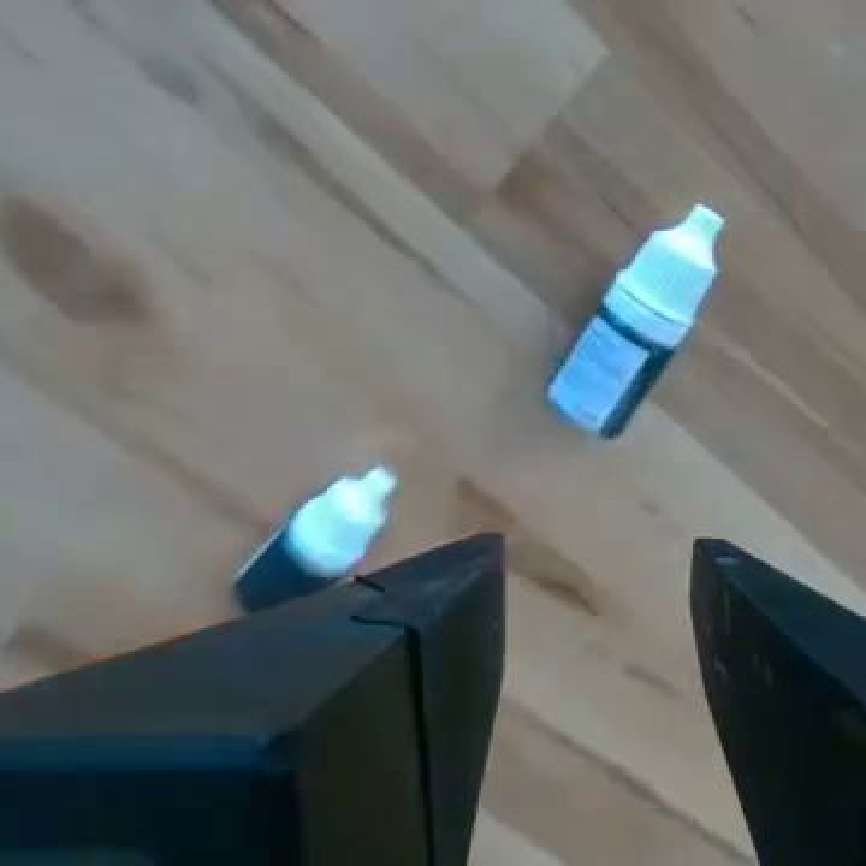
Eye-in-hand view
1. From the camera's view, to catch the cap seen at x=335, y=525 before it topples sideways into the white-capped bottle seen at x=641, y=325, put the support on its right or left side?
right
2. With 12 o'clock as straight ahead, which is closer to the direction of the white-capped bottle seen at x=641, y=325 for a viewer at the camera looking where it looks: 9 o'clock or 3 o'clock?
3 o'clock
